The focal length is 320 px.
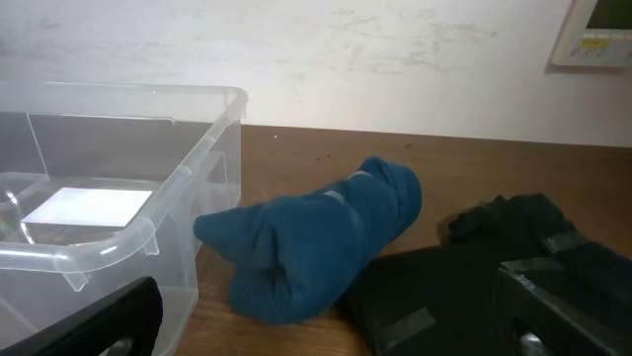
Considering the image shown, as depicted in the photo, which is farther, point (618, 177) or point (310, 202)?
point (618, 177)

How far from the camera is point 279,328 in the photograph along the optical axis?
267 mm

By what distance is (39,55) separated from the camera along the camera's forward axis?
1.991 ft

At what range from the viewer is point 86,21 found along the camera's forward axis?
56.7 cm

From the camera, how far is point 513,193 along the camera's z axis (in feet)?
1.49

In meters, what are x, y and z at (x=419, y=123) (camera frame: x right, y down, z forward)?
(0.202, -0.102, 0.610)

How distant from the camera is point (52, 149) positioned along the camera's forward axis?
1.423 ft

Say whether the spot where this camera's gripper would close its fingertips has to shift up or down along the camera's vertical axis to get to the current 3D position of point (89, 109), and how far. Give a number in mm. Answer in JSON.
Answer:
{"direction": "up", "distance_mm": 120}

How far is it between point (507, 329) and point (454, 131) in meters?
0.59

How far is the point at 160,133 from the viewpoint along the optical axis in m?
0.41

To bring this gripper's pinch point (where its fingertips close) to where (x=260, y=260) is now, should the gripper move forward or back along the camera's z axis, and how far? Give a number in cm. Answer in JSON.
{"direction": "forward", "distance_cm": 12.6}

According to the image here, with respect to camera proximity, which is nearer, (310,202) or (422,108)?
(310,202)

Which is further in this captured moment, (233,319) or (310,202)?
(233,319)

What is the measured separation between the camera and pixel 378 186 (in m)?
0.29

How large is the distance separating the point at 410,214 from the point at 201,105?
264 mm

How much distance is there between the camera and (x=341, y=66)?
569 millimetres

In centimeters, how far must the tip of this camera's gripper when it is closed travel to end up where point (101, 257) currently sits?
12.0

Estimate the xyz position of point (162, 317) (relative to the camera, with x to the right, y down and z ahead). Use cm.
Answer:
(-4.2, 3.9, 8.9)

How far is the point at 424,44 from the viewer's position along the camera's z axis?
539 mm

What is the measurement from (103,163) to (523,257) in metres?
0.51

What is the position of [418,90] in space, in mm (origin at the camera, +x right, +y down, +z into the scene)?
(190, -156, 579)

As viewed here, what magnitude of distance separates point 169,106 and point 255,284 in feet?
0.85

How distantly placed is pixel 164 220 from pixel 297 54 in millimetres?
444

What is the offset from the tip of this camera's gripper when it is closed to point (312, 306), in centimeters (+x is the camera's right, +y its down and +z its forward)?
(0.0, 5.0, 11.6)

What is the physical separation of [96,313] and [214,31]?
0.58 metres

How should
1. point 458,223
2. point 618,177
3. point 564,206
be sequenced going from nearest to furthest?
point 458,223, point 564,206, point 618,177

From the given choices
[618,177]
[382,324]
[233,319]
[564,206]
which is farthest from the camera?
[618,177]
